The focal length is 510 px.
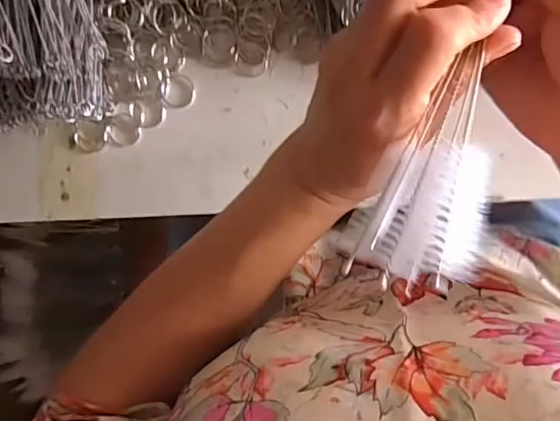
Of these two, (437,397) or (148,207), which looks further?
(148,207)

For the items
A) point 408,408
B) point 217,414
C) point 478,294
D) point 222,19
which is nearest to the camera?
point 408,408

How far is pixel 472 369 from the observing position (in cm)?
20.4

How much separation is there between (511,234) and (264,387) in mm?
274

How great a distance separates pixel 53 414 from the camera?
0.288 metres

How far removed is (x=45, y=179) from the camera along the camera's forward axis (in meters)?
0.381

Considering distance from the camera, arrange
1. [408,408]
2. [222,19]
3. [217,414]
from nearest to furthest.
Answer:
[408,408] < [217,414] < [222,19]

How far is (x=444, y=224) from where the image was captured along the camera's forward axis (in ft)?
0.654

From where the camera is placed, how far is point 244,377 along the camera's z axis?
227mm

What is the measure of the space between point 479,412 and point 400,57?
13.6cm

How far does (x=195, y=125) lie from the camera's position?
14.84 inches

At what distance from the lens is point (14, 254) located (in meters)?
0.823

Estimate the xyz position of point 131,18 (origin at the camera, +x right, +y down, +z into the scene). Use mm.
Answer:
(-107, -137, 363)

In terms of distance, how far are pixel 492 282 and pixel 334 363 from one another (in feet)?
0.337

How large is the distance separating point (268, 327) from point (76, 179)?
209mm

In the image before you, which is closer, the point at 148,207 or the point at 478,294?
the point at 478,294

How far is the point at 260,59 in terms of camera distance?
371 millimetres

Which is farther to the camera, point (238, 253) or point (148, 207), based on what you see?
point (148, 207)

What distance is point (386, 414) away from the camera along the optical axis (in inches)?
7.58

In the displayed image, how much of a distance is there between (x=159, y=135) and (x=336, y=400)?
24.9cm

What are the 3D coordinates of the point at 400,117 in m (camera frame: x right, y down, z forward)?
(0.049, -0.037, 0.204)

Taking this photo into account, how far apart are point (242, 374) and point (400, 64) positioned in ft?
0.489

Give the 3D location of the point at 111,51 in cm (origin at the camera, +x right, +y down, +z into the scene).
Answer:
(-12.2, -11.5, 36.7)
